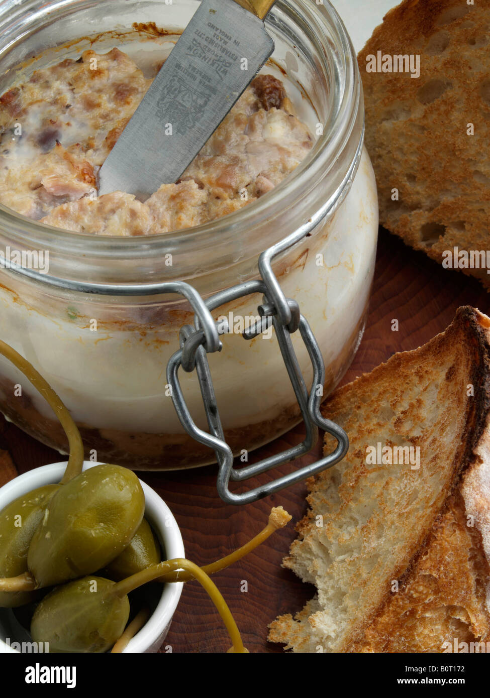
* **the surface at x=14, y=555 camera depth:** 27.6 centimetres
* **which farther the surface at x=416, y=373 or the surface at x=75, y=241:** The surface at x=416, y=373
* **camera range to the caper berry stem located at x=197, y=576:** 27.0 centimetres
